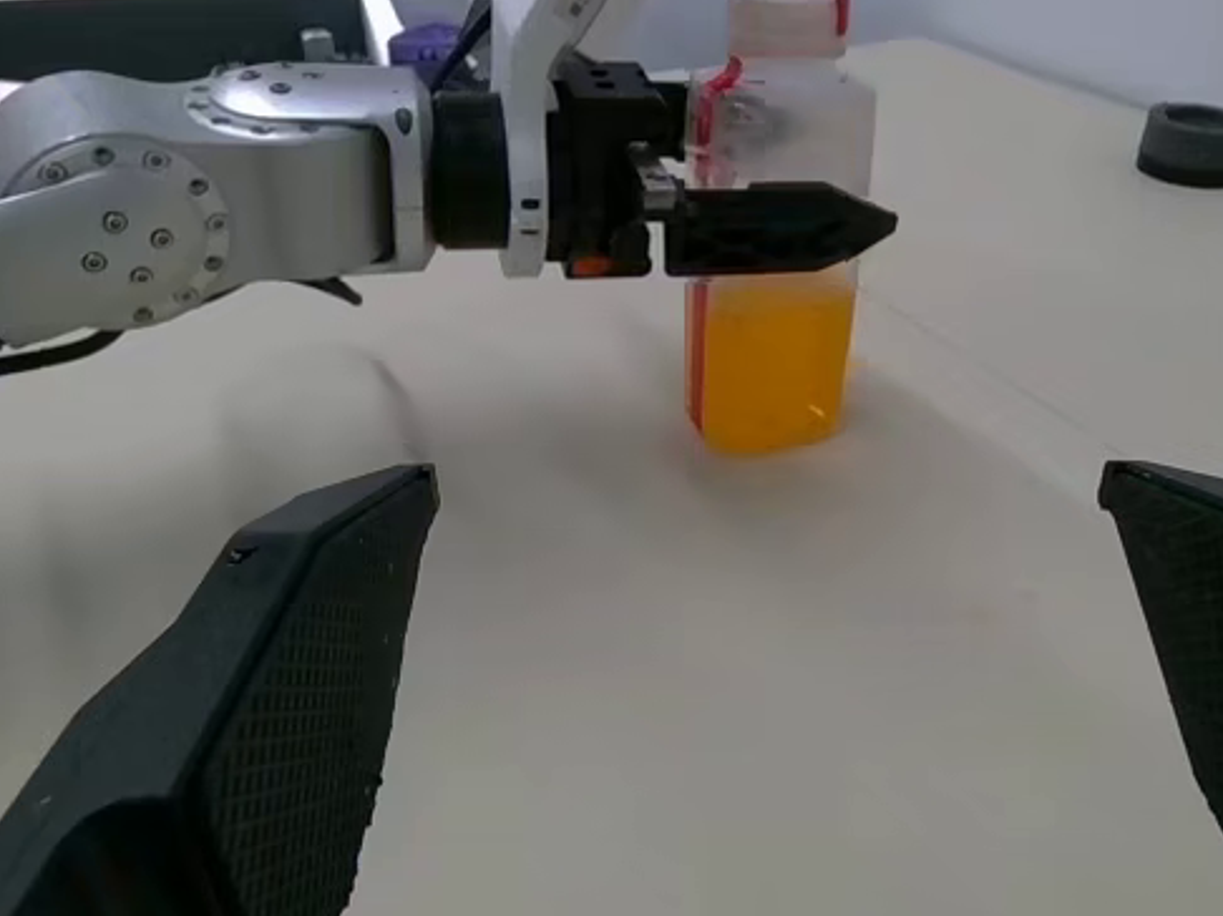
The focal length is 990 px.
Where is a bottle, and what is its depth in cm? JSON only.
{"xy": [781, 114], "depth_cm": 29.4}
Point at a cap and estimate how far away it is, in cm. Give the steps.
Location: (781, 18)
Edge pixels: (728, 18), (849, 18)
Size in pixels = 849 - 728 = 121 px
Real size ≈ 3.6 cm
Distance from the camera = focal length · real size / size in pixels = 990 · 3.6 / 121 = 29.5 cm
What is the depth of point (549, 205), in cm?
29.9
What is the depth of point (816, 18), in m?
0.285
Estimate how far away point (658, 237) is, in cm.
46.4
